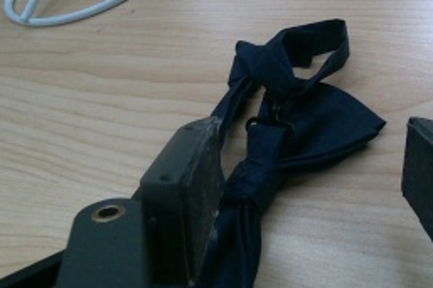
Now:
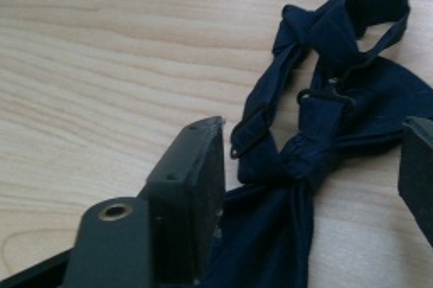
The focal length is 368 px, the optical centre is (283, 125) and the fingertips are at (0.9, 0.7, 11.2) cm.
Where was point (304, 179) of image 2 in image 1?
[248, 199]
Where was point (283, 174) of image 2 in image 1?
[230, 195]
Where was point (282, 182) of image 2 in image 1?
[229, 203]
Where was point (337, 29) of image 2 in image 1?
[276, 61]
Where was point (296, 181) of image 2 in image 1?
[242, 201]
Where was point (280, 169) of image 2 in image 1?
[227, 191]
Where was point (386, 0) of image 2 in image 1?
[327, 32]
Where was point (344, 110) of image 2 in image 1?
[285, 134]
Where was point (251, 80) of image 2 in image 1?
[209, 110]
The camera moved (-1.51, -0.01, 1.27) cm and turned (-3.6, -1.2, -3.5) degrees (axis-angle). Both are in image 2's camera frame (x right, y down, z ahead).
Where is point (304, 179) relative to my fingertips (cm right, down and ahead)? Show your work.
Match in image 1: (248, 199)
Lens distortion: small
Corrected for the turn = (248, 199) rotated by (3.6, 1.2, 3.5) degrees = (252, 173)
Shift in x = 252 - 304 = -52 px
Pixels from centre = 252 - 283 = -31 px
Depth = (focal length * move right - pixels from centre * move ahead) / shift = (368 * (-1.51) - (-31) * 1.27) / (-52) = (-555.68 - (-39.37)) / (-52) = -516.31 / (-52) = 9.9 cm
Right of the camera = (x - centre x) * depth / focal length = (304 - 283) * 9.9 / 368 = 0.6 cm
Down from the camera = (y - centre y) * depth / focal length = (179 - 125) * 9.9 / 368 = 1.5 cm
From the fingertips = (right, down, depth) - fingertips = (0.6, 1.5, 9.9) - (0.9, 0.7, 11.2) = (-0.3, 0.8, -1.3) cm
Would the fingertips close on that exact spot? yes
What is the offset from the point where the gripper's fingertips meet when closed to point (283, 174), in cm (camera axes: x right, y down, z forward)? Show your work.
Match in image 1: (230, 195)
Lens distortion: small
Corrected for the turn = (230, 195) rotated by (3.6, 1.2, 3.5) degrees = (235, 168)
Shift in x = 235 - 283 = -48 px
Pixels from centre = 235 - 283 = -48 px
Depth = (focal length * move right - pixels from centre * move ahead) / shift = (368 * (-1.51) - (-48) * 1.27) / (-48) = (-555.68 - (-60.96)) / (-48) = -494.72 / (-48) = 10.3 cm
Right of the camera = (x - centre x) * depth / focal length = (283 - 283) * 10.3 / 368 = 0.0 cm
Down from the camera = (y - centre y) * depth / focal length = (174 - 125) * 10.3 / 368 = 1.4 cm
From the fingertips = (right, down, depth) - fingertips = (0.0, 1.4, 10.3) - (0.9, 0.7, 11.2) = (-0.9, 0.7, -0.9) cm
Would the fingertips close on that exact spot? yes
